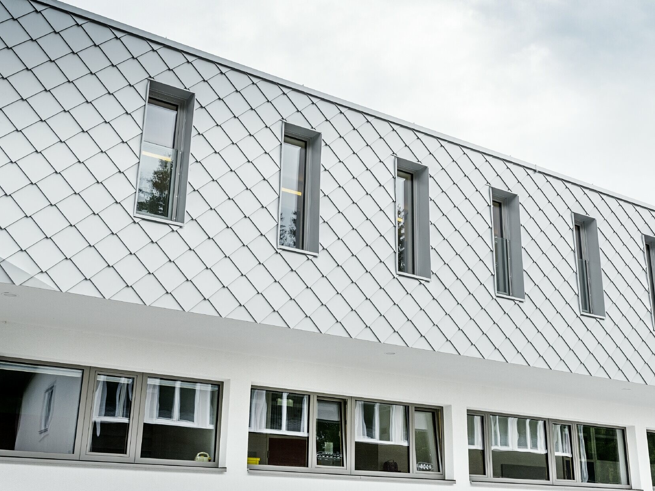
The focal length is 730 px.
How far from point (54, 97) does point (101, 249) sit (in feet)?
3.86

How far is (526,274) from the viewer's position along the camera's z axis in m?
7.64

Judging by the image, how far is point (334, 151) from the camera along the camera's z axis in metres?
6.74

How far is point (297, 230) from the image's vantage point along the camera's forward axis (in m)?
6.48

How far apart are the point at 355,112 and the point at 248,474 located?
3.52m

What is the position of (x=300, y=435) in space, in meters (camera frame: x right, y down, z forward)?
(-0.26, 1.88, 7.21)

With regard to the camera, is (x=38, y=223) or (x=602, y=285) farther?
(x=602, y=285)

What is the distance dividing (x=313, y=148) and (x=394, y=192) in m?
0.90

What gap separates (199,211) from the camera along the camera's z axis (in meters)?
5.78

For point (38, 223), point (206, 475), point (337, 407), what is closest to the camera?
point (38, 223)

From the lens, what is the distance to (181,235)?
5.66 metres

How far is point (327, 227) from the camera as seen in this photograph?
6415mm

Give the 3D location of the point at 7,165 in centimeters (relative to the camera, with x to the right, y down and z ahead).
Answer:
(-219, -55, 510)

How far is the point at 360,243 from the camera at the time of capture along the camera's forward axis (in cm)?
658

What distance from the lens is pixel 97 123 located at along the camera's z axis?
218 inches

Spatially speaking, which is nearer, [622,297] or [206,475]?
[206,475]

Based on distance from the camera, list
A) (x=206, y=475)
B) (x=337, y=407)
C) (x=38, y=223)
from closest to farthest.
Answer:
1. (x=38, y=223)
2. (x=206, y=475)
3. (x=337, y=407)

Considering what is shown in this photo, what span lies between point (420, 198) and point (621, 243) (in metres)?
2.99

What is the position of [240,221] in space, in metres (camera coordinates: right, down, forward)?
(-0.71, -0.20, 5.95)

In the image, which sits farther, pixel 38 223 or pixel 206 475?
pixel 206 475

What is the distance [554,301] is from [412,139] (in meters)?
2.36

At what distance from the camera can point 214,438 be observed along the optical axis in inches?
266

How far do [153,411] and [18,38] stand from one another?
10.7 feet
